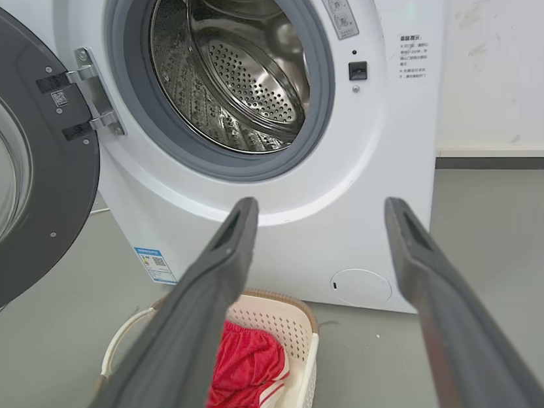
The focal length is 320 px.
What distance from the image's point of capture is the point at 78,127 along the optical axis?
52.8 cm

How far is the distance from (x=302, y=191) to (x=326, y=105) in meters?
0.151

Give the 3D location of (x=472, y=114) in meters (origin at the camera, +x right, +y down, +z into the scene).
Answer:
(0.591, -0.265, 0.880)

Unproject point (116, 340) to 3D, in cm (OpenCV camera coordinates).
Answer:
(-23.3, 20.5, 52.7)

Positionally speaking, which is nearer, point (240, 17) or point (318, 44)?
point (318, 44)

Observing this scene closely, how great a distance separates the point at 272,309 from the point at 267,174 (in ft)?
0.769

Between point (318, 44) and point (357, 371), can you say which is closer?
point (318, 44)

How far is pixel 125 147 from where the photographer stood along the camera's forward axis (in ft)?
1.975

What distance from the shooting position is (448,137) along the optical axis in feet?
3.093

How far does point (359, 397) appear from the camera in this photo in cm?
53.9

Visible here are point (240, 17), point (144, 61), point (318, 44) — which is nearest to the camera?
point (318, 44)

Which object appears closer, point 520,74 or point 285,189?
point 285,189

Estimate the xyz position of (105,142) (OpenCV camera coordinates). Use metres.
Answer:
(-0.288, -0.109, 0.598)

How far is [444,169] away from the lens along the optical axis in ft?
3.307

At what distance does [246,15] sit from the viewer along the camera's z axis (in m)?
0.745

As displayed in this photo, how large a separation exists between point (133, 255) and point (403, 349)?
76.5cm

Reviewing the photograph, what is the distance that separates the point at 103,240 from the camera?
1090 mm

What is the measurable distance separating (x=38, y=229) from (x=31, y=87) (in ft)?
0.677

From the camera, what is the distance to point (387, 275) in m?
0.556

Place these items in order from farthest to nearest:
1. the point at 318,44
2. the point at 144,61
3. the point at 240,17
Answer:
the point at 240,17
the point at 144,61
the point at 318,44

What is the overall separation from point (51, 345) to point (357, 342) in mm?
671

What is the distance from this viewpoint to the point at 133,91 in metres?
0.527

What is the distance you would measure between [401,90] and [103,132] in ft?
1.612
